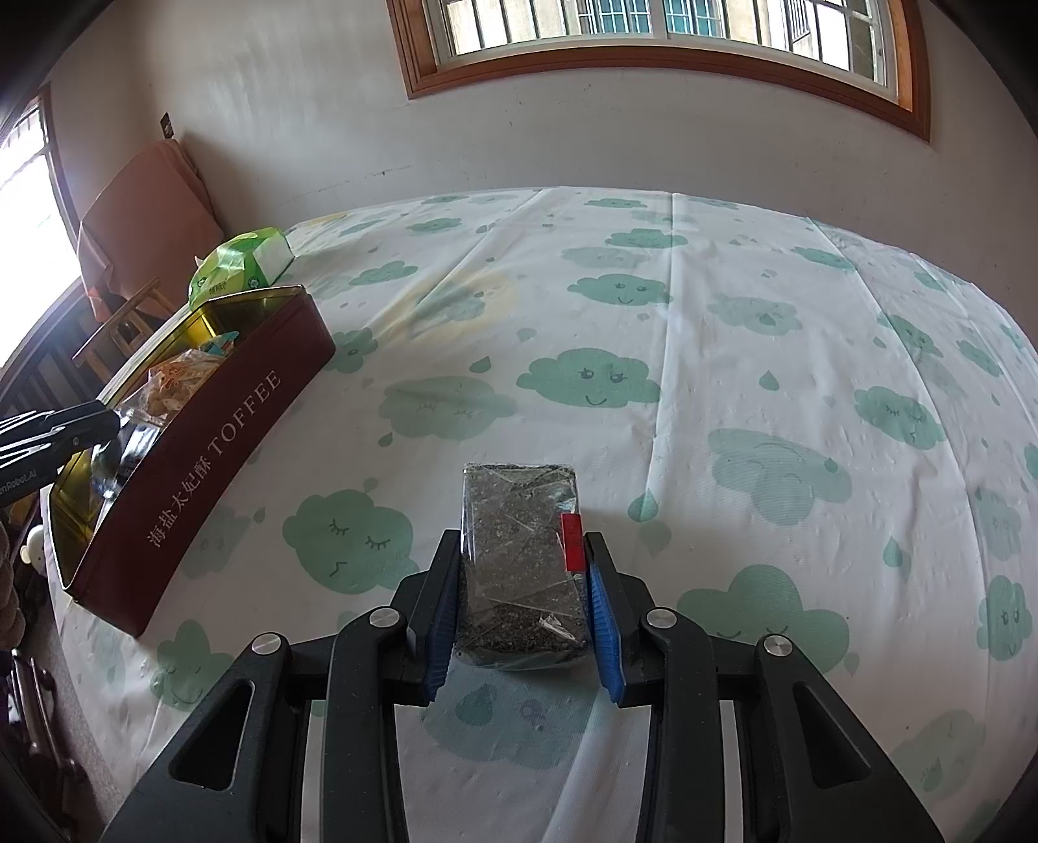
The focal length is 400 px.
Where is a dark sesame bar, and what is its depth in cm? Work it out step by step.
Pixel: (520, 557)
Edge pixels: (462, 564), (584, 567)
Size in the image = √((584 − 462)² + (567 − 564)²) = 122 px
Actual size ≈ 3.4 cm
Depth = focal length × actual size / size in the image = 400 × 3.4 / 122 = 11.1 cm
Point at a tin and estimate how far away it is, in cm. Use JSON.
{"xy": [215, 454], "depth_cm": 16.9}
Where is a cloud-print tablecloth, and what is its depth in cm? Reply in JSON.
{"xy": [713, 325], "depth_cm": 20.8}
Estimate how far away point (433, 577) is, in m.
0.094
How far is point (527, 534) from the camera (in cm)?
11.1
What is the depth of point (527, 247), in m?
0.313
